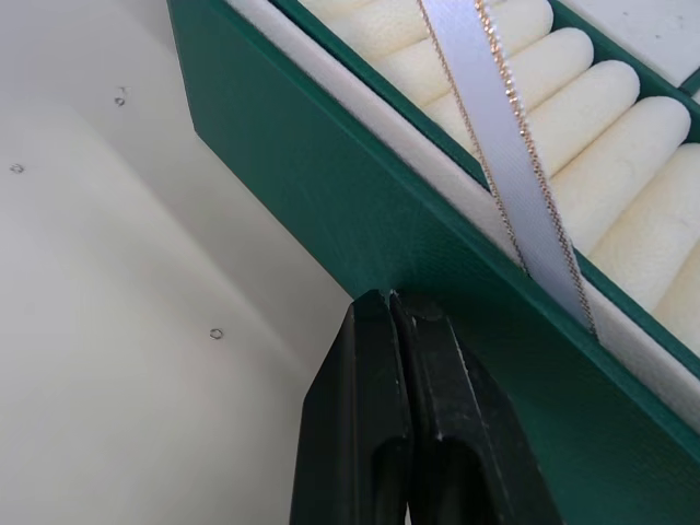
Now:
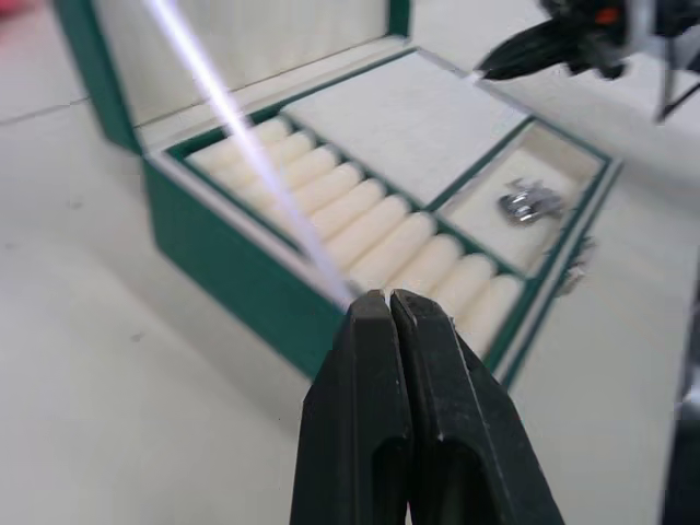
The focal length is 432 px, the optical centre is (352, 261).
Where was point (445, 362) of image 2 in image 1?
on the gripper
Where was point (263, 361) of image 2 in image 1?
hidden
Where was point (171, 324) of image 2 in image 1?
[255, 315]
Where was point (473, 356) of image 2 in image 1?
on the gripper
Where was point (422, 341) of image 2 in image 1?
on the gripper
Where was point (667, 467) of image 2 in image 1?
out of view
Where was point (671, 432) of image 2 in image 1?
out of view
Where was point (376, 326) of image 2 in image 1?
on the gripper
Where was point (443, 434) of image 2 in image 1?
on the gripper
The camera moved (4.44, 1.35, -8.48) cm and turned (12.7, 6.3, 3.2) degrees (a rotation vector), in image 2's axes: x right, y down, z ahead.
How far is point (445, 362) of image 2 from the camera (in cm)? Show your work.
Match in image 1: it moves with the camera, so can't triangulate
Estimated depth ≈ 6.7 cm
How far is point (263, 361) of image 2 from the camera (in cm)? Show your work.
Match in image 1: hidden, so can't triangulate
Estimated depth ≈ 19.3 cm
